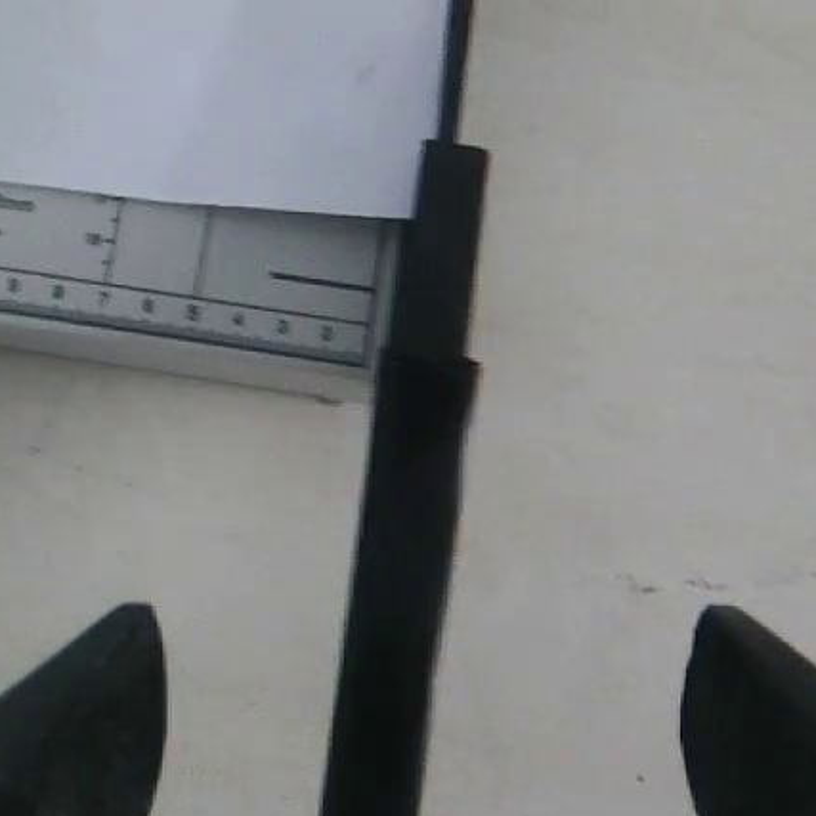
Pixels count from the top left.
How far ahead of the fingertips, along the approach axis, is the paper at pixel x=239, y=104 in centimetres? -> Around 12.8 cm to go.
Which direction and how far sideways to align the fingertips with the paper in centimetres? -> I'd say 4.2 cm to the left.
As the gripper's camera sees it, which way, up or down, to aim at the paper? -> Up, in the camera frame.
